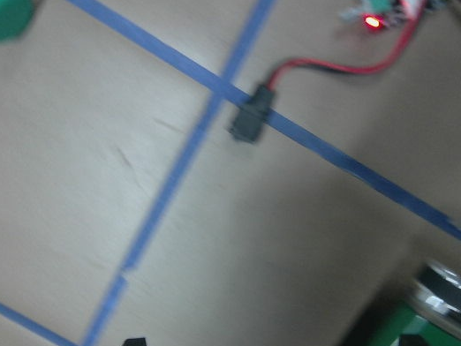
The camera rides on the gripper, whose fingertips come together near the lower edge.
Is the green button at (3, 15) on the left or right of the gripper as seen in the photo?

Left, no doubt.

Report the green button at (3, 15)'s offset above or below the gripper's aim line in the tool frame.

Move the gripper 6.2 inches up.

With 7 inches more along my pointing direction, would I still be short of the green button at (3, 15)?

no

